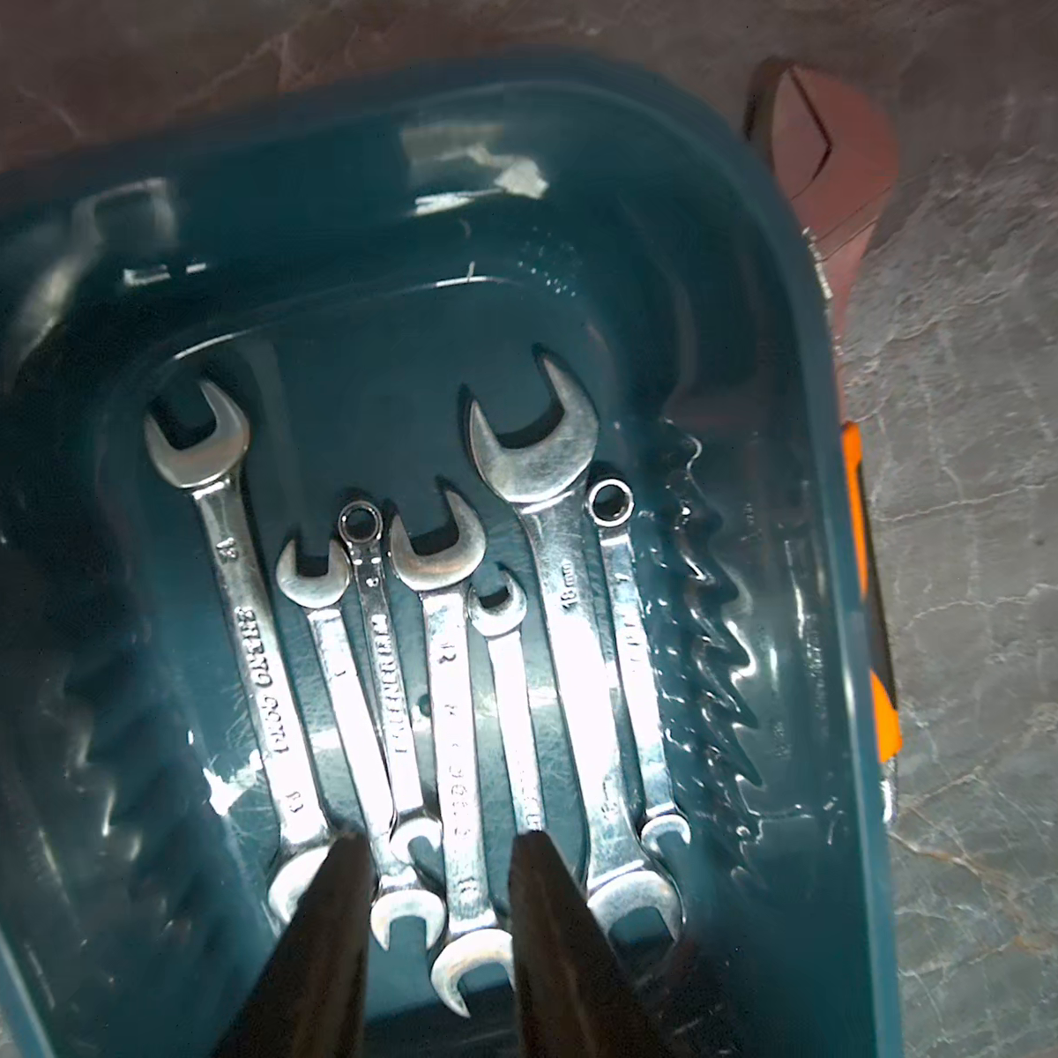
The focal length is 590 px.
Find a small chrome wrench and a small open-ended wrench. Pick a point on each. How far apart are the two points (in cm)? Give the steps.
Small chrome wrench: pixel (403, 897), depth ≈ 17.9 cm
Small open-ended wrench: pixel (608, 497), depth ≈ 16.7 cm
Offset across the image ≈ 12.7 cm
Depth offset = 17.9 − 16.7 = 1.2 cm
Distance = √(offset across the image² + depth offset²) = √(12.7² + 1.2²) = 12.8 cm
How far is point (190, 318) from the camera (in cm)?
14.2
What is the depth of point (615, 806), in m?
0.181
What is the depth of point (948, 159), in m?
0.163
